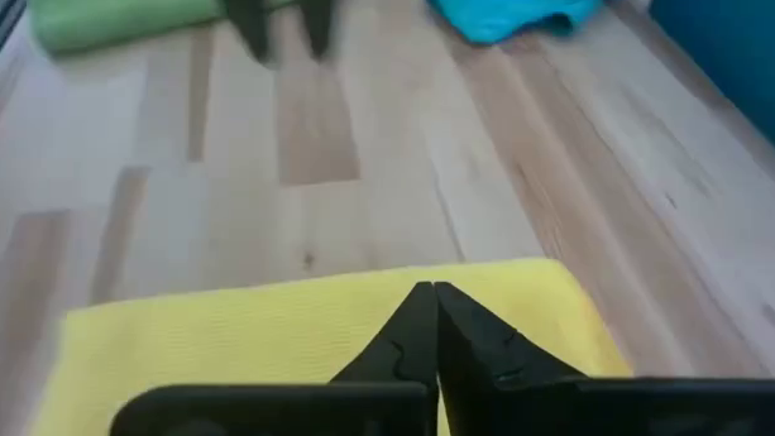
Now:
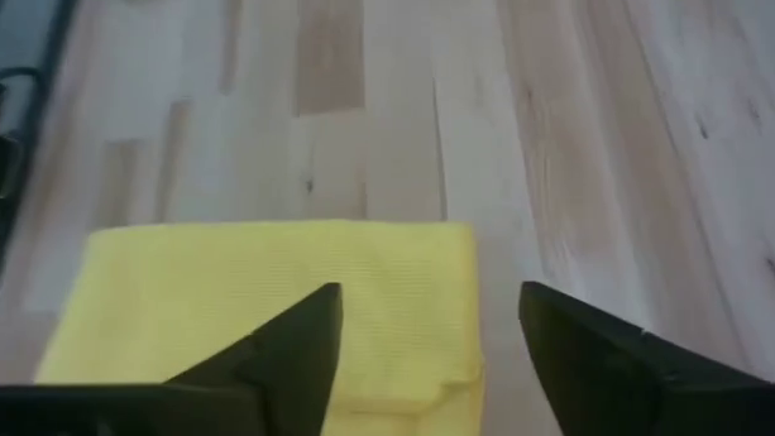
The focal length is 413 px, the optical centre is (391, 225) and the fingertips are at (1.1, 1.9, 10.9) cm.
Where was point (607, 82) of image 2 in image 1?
[585, 164]
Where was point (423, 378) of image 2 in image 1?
out of view
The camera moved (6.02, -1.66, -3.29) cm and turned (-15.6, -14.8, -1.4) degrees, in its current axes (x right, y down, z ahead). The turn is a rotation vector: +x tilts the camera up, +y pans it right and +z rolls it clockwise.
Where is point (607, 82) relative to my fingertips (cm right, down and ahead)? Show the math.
Same point in image 1: (585, 164)
Lens distortion: small
With the camera's turn undone = (585, 164) rotated by (15.6, 14.8, 1.4) degrees = (769, 23)
Disparity in x = 769 - 607 = 162 px
Pixels from centre = 769 - 391 = 378 px
Depth = (focal length · move right - pixels from centre · move ahead) / disparity = (413 · 6.02 - 378 · (-3.29)) / 162 = (2486.26 - (-1243.62)) / 162 = 3729.88 / 162 = 23.0 cm
Right of the camera ≈ 12.2 cm
Down from the camera ≈ -8.1 cm
Offset = (right, down, depth) - fingertips = (12.2, -8.1, 23.0) - (1.1, 1.9, 10.9) = (11.1, -10.0, 12.1) cm
Between the fingers? no
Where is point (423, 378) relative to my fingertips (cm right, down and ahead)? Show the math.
Same point in image 1: out of view, so can't triangulate
Estimated depth ≈ 17.5 cm
Right of the camera = (x - centre x) · depth / focal length = (423 - 391) · 17.5 / 413 = 1.4 cm
Down from the camera = (y - centre y) · depth / focal length = (378 - 225) · 17.5 / 413 = 6.5 cm
Offset = (right, down, depth) - fingertips = (1.4, 6.5, 17.5) - (1.1, 1.9, 10.9) = (0.3, 4.6, 6.6) cm
Between the fingers? no
